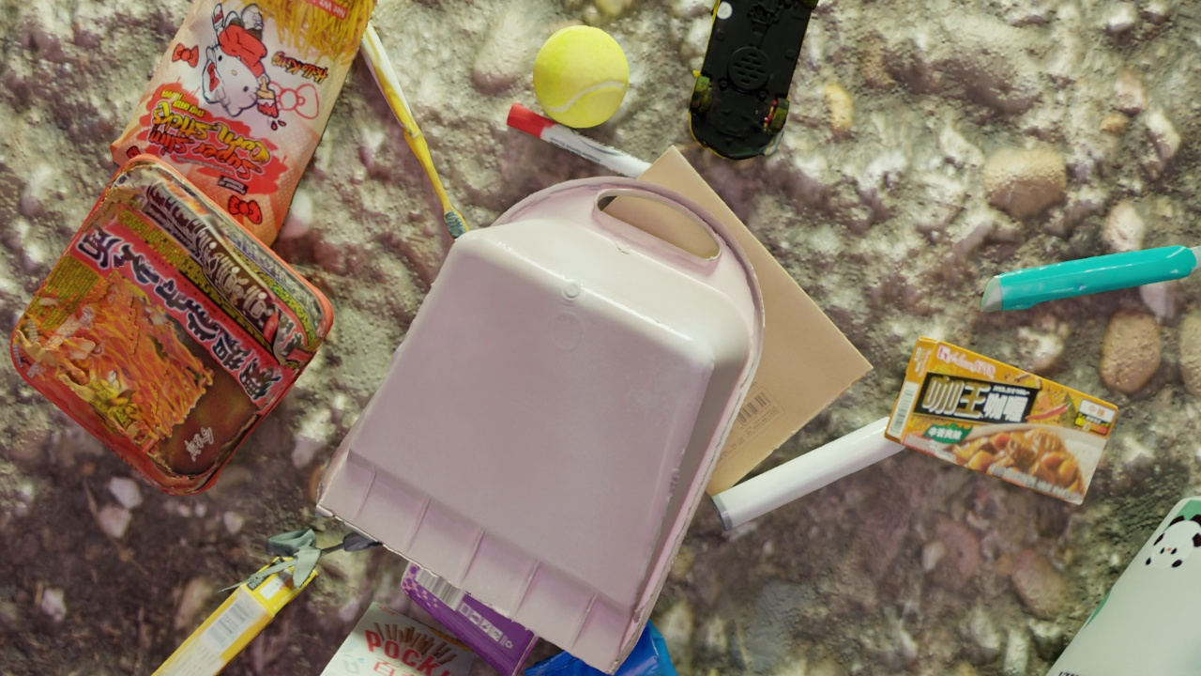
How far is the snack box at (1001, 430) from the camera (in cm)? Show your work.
Endpoints: (901, 384), (1100, 457)
True size ≈ 14.6 cm
Apparent size = sqrt((1100 - 901)^2 + (457 - 384)^2) = 212 px
Focal length ≈ 860 px
Distance from the camera = focal length * true size / apparent size = 860 * 14.6 / 212 = 59.2 cm
